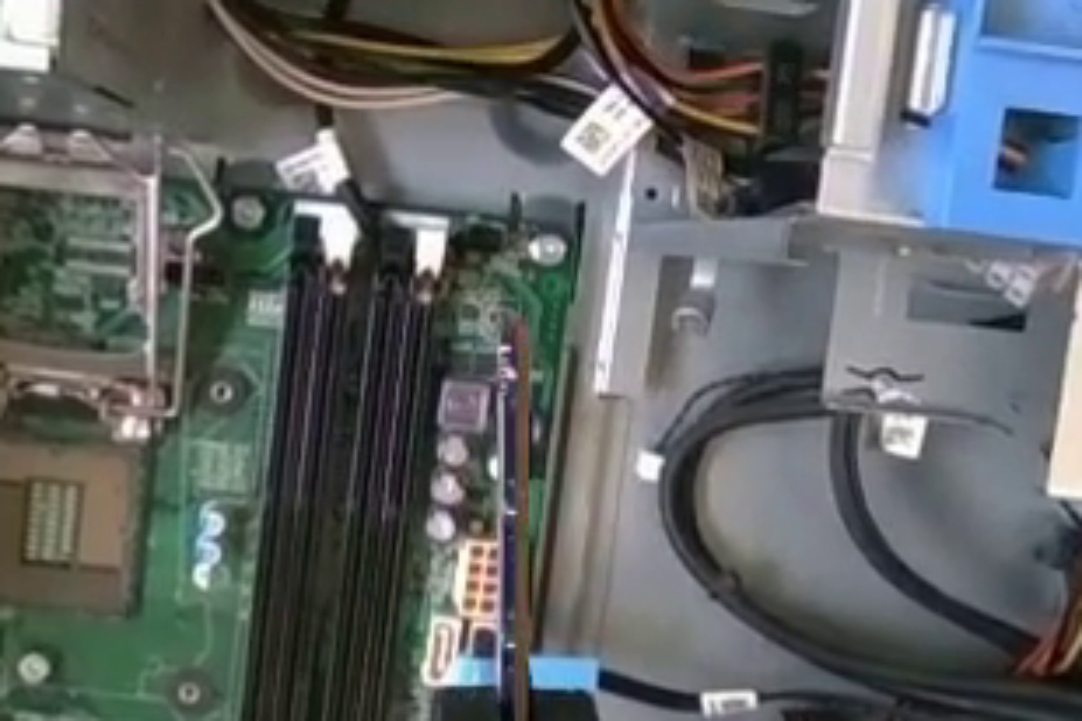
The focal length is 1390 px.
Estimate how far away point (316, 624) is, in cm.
33.5
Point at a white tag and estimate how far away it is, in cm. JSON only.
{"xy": [607, 131], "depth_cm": 30.8}
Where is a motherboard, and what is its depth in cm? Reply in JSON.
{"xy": [78, 477], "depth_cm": 33.5}
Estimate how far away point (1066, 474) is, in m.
0.192
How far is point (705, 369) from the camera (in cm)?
35.1
